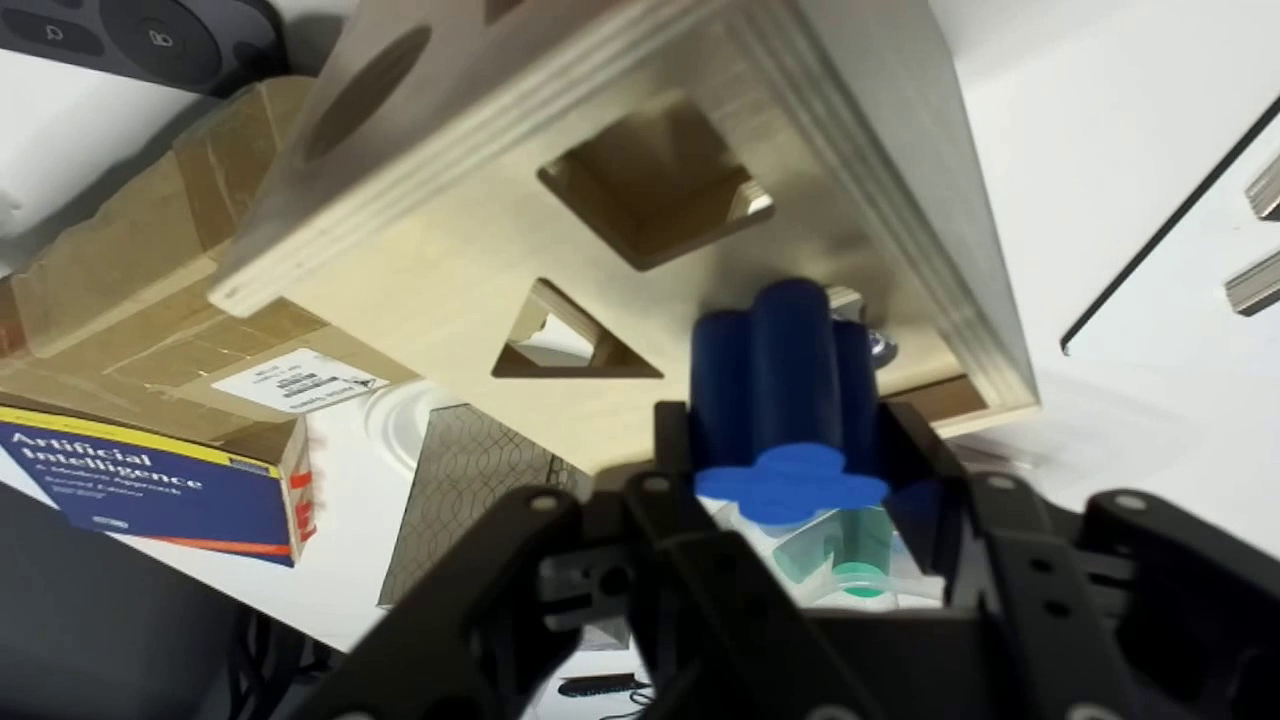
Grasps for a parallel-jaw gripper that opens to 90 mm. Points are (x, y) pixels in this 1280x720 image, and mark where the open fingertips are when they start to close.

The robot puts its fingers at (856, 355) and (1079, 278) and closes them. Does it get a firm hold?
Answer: Yes

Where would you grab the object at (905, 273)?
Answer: [[851, 359], [1085, 285]]

